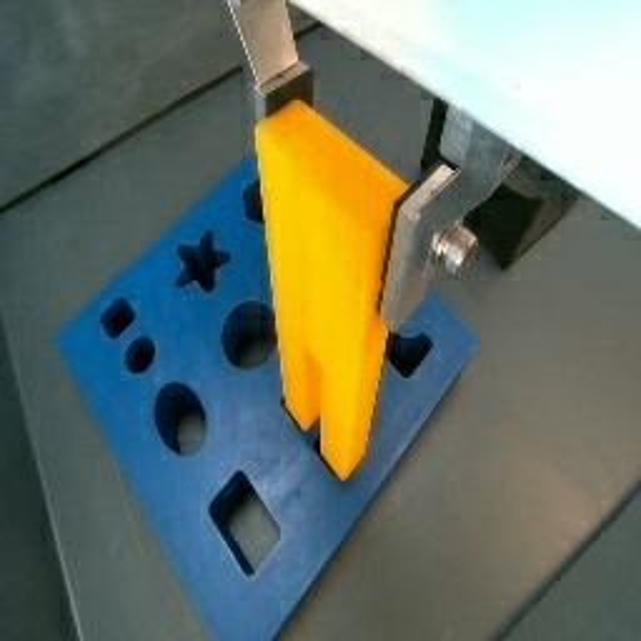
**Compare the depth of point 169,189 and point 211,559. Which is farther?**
point 169,189

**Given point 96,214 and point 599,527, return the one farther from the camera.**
point 96,214

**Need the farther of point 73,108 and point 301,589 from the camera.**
point 73,108

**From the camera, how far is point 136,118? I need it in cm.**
43.4

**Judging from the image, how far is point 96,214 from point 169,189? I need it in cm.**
7.6

